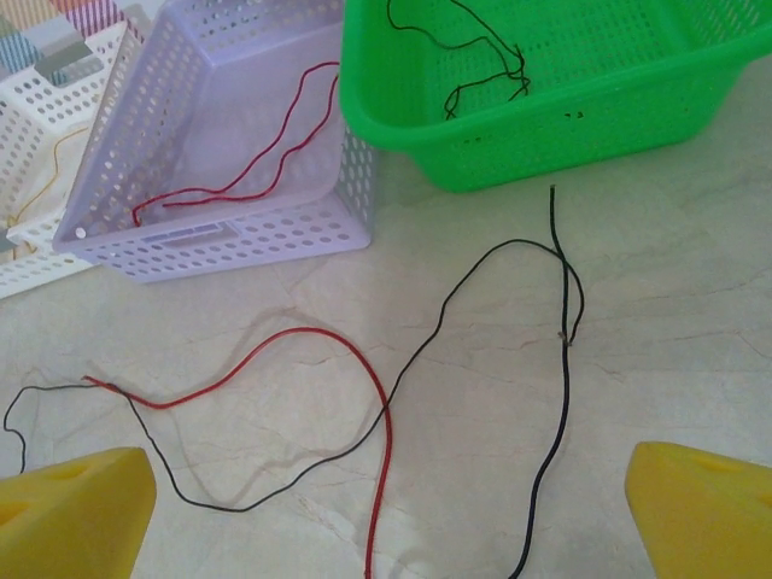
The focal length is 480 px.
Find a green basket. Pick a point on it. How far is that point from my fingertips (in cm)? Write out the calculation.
Where the fingertips would meet: pixel (387, 469), depth ≈ 9.3 cm
Green basket: pixel (631, 75), depth ≈ 23.0 cm
Forward = object depth - fingertip depth = 23.0 - 9.3 = 13.7 cm
Right of the fingertips ≈ 12.2 cm
Down from the fingertips ≈ -14.1 cm
Total distance = √(forward² + right² + down²) = √(13.7² + 12.2² + (-14.1)²) = 23.1 cm
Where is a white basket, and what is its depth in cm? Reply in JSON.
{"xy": [44, 115], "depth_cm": 61.7}
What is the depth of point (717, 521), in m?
0.070
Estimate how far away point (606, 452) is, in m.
0.247
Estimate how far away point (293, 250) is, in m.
0.368
